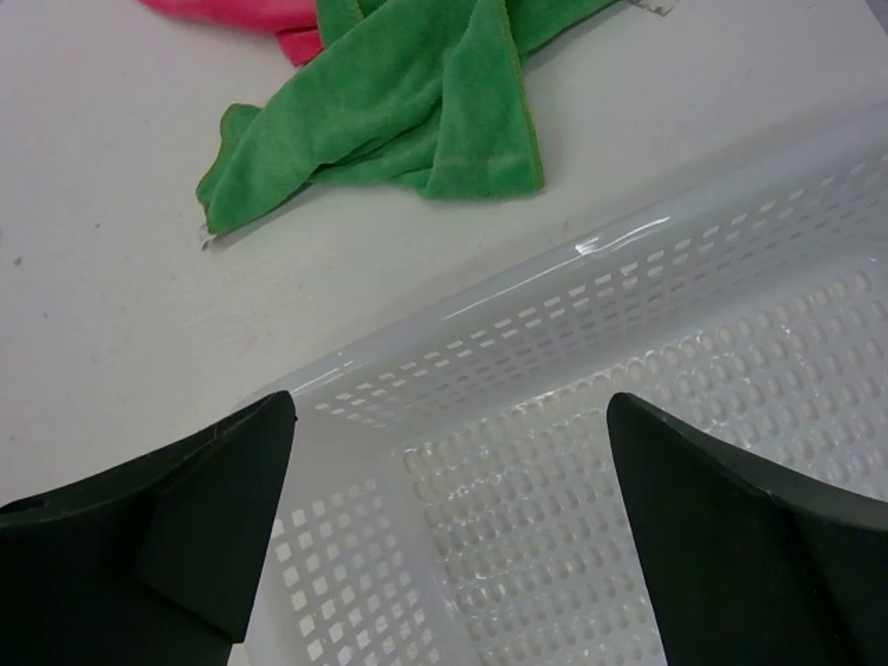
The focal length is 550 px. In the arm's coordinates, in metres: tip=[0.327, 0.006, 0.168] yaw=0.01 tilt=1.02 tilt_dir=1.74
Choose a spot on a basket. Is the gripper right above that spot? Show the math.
Basket: pixel (451, 527)
Going straight down, the gripper lands at: (524, 409)
Error right in the image ≈ -0.041 m
Error up in the image ≈ -0.065 m
Image right, in the arm's axes = (cos(yaw), sin(yaw)) = (cos(0.01), sin(0.01)) = (1.000, 0.010)
Image up, in the arm's axes = (-sin(yaw), cos(yaw)) = (-0.010, 1.000)
Move = error right × image right + error up × image up = -0.041 × (1.000, 0.010) + (-0.065) × (-0.010, 1.000) = (-0.040, -0.065) m
Goal = tip + move = (0.327, 0.006) + (-0.040, -0.065) = (0.287, -0.059) m
Distance to move = √((-0.040)² + (-0.065)²) = 0.076 m
Lined up (within 0.02 m)? 0.076 ≥ 0.02, so no
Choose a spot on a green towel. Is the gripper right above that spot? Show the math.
Green towel: pixel (411, 96)
Going straight down, the gripper lands at: (524, 409)
Error right in the image ≈ -0.055 m
Error up in the image ≈ 0.171 m
Image right, in the arm's axes = (cos(yaw), sin(yaw)) = (cos(0.01), sin(0.01)) = (1.000, 0.010)
Image up, in the arm's axes = (-sin(yaw), cos(yaw)) = (-0.010, 1.000)
Move = error right × image right + error up × image up = -0.055 × (1.000, 0.010) + 0.171 × (-0.010, 1.000) = (-0.057, 0.170) m
Goal = tip + move = (0.327, 0.006) + (-0.057, 0.170) = (0.270, 0.176) m
Distance to move = √((-0.057)² + 0.170²) = 0.179 m
Lined up (within 0.02 m)? 0.179 ≥ 0.02, so no
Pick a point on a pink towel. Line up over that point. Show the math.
Pink towel: pixel (303, 42)
Going straight down, the gripper lands at: (524, 409)
Error right in the image ≈ -0.125 m
Error up in the image ≈ 0.216 m
Image right, in the arm's axes = (cos(yaw), sin(yaw)) = (cos(0.01), sin(0.01)) = (1.000, 0.010)
Image up, in the arm's axes = (-sin(yaw), cos(yaw)) = (-0.010, 1.000)
Move = error right × image right + error up × image up = -0.125 × (1.000, 0.010) + 0.216 × (-0.010, 1.000) = (-0.127, 0.215) m
Goal = tip + move = (0.327, 0.006) + (-0.127, 0.215) = (0.200, 0.221) m
Distance to move = √((-0.127)² + 0.215²) = 0.250 m
Already lined up (within 0.02 m)? 0.250 ≥ 0.02, so no
